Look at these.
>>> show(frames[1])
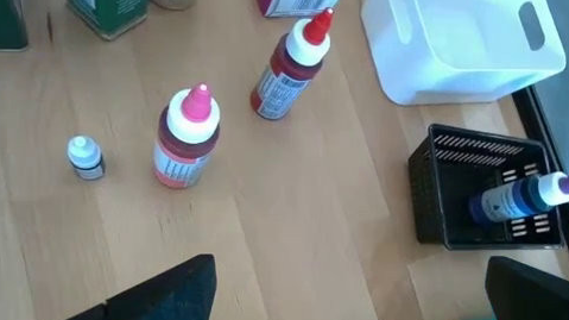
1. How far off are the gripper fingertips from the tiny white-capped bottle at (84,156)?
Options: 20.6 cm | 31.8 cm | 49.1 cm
20.6 cm
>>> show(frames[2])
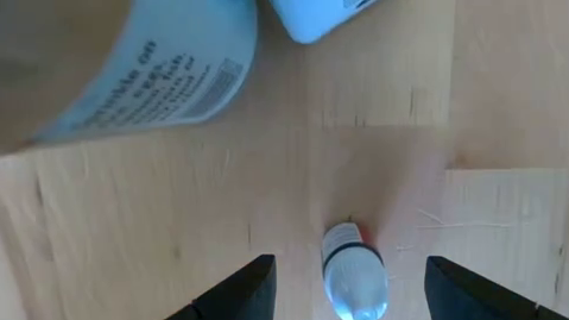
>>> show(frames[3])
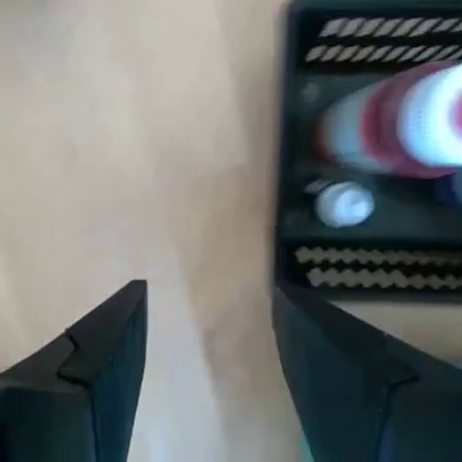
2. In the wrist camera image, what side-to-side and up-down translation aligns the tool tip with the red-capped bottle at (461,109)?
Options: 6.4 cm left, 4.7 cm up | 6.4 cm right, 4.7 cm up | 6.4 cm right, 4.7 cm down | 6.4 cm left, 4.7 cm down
6.4 cm right, 4.7 cm up
